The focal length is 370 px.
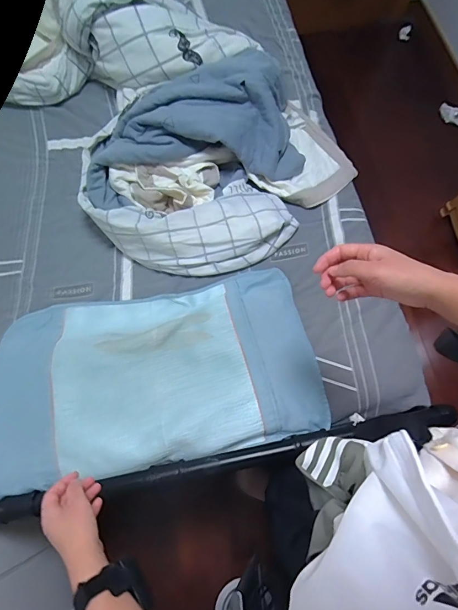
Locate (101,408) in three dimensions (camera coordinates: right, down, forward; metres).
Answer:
(-0.262, 0.213, 0.745)

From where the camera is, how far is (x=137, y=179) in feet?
3.086

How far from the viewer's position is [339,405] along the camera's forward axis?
82.6 centimetres

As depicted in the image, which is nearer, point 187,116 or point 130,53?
point 187,116

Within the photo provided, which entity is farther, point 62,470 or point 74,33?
point 74,33

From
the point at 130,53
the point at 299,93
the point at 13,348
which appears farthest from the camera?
the point at 299,93

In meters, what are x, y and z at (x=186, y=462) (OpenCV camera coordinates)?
(-0.085, 0.313, 0.716)

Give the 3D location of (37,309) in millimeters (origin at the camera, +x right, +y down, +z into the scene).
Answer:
(-477, 12, 912)

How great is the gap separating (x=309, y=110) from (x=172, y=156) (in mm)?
475

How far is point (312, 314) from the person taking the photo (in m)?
0.897

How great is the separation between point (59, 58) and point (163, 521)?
158.8 centimetres

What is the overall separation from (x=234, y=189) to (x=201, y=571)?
135.7 cm

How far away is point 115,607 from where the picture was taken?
37.2 cm

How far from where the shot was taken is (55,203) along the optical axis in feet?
3.472

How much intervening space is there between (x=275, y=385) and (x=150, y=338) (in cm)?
28.8

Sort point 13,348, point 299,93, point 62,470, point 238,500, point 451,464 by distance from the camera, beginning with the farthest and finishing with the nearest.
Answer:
point 238,500, point 299,93, point 13,348, point 62,470, point 451,464

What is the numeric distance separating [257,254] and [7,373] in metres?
0.658

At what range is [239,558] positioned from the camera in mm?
1351

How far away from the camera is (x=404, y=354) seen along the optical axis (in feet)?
2.813

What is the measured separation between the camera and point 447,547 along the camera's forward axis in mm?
185

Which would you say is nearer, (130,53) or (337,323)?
(337,323)

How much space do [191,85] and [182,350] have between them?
2.163 feet

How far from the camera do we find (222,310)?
0.852 metres
